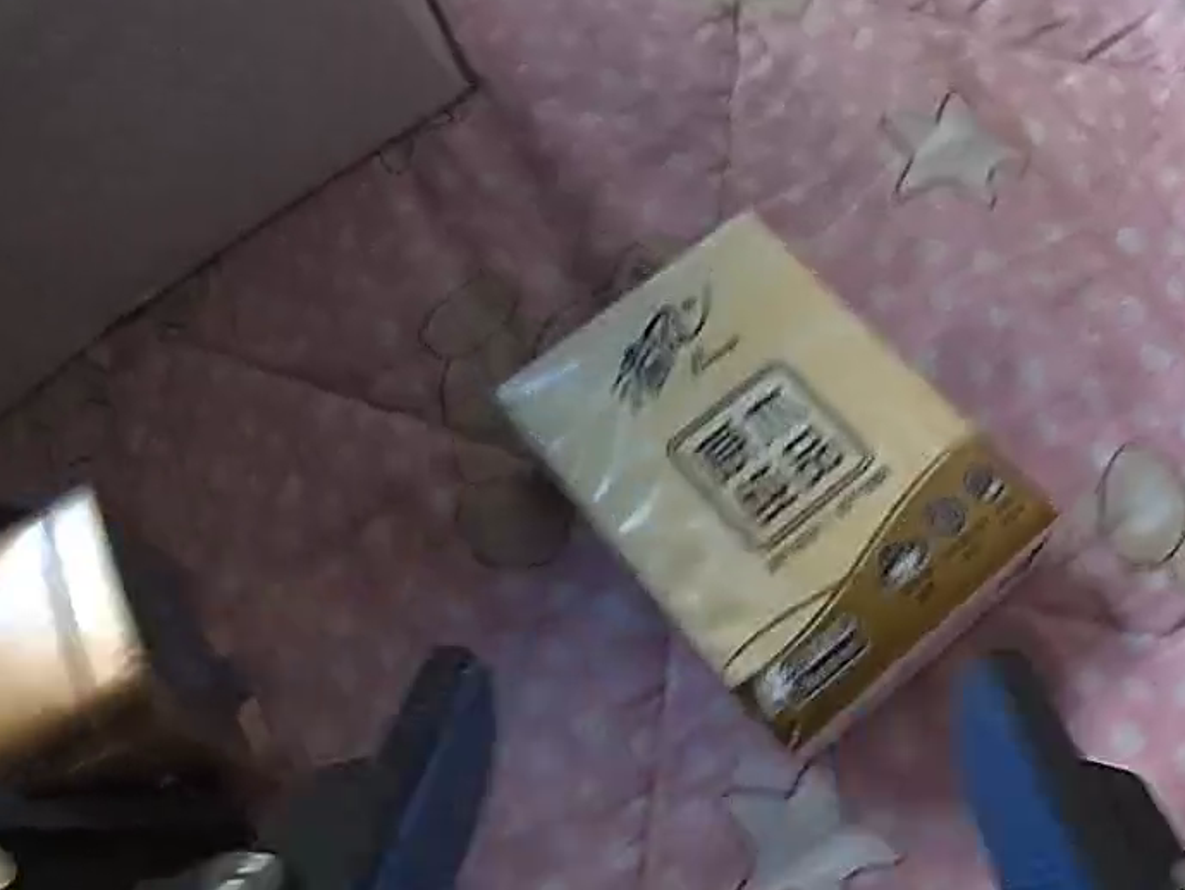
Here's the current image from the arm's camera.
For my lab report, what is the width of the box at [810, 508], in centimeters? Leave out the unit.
5.1

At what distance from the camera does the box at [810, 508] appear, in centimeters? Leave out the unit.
15.2

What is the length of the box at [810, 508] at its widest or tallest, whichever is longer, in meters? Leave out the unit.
0.074

